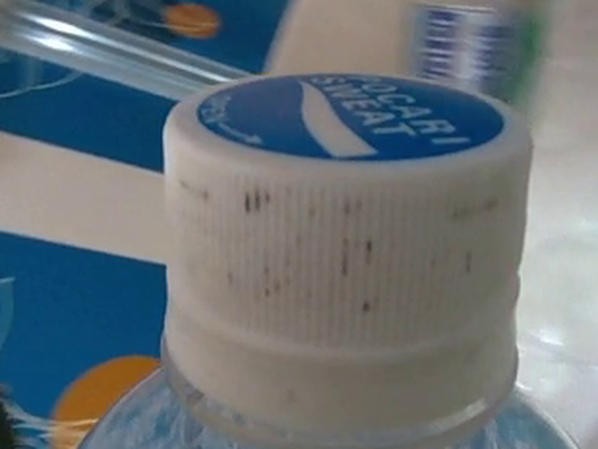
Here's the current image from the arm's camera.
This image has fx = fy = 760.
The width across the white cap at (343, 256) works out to 3.3 centimetres.
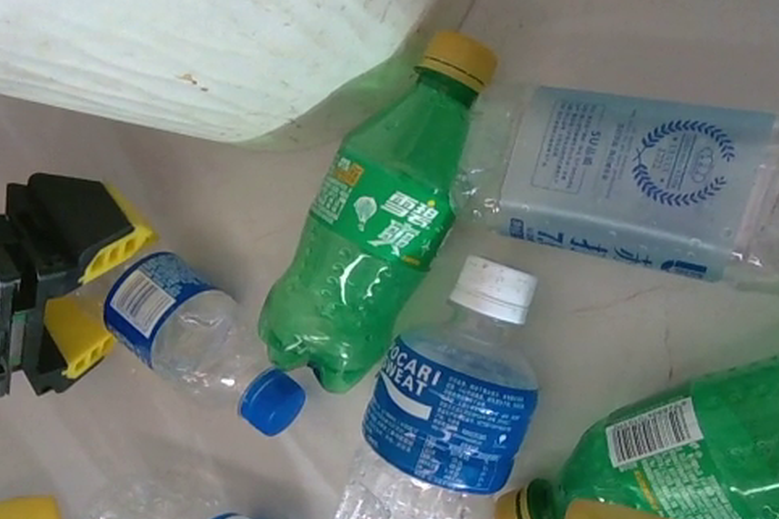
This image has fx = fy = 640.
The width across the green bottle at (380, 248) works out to 5.6 centimetres.
